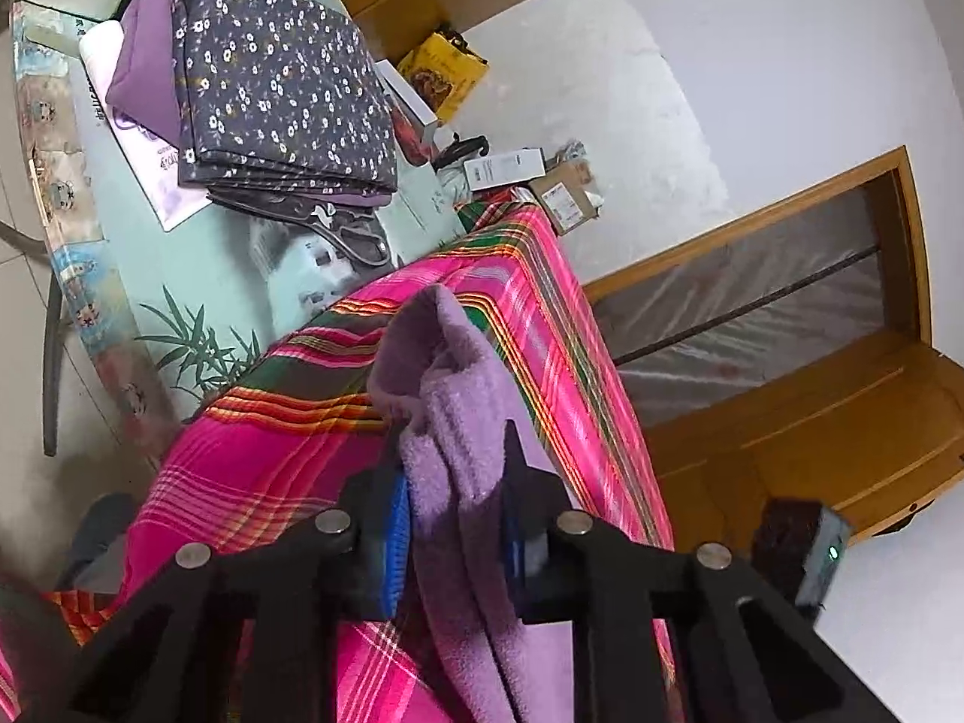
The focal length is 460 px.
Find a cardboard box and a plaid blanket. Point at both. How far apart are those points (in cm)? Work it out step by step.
Cardboard box: at (560, 192), depth ≈ 134.1 cm
Plaid blanket: at (268, 457), depth ≈ 17.6 cm
Difference across the image ≈ 58.2 cm
Depth difference = 134.1 - 17.6 = 116.5 cm
Distance = √(difference across the image² + depth difference²) = √(58.2² + 116.5²) = 130.2 cm
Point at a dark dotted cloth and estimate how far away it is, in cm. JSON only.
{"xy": [280, 94], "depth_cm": 29.2}
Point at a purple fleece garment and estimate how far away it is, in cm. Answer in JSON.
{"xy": [497, 667], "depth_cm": 9.7}
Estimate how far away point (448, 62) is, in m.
1.226
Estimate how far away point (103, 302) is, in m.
0.189
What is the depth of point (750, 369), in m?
1.763
